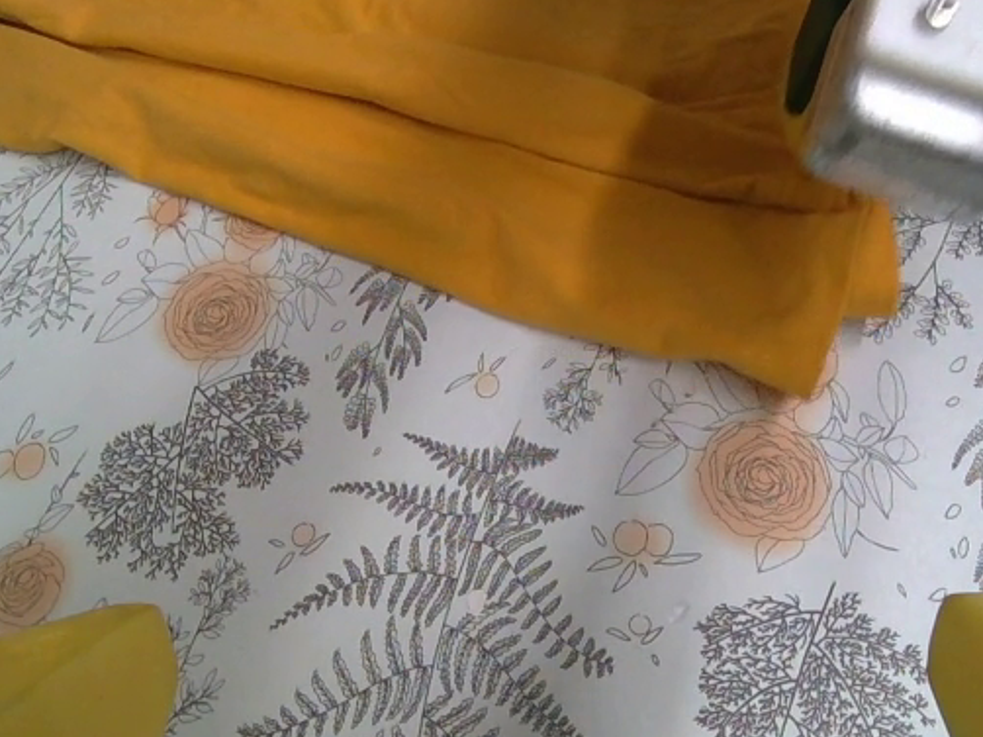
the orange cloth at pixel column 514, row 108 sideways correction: Left: 1.0 centimeters.
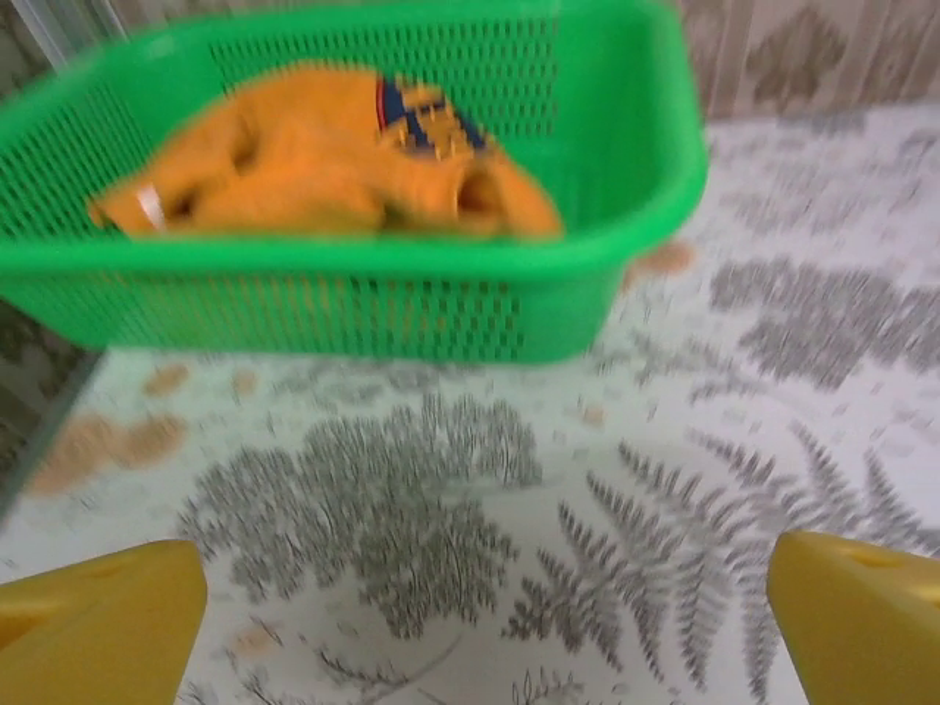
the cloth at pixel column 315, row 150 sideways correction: Left: 6.6 centimeters.
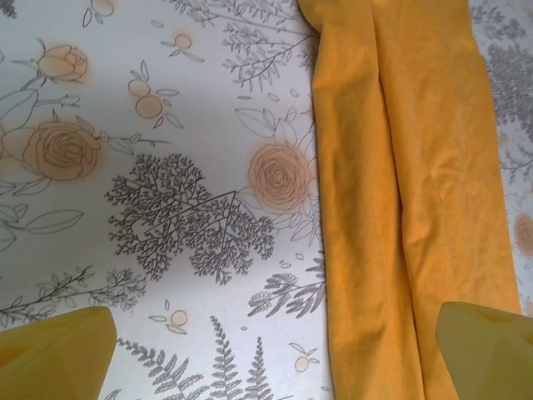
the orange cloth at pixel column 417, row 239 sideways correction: Right: 9.3 centimeters.
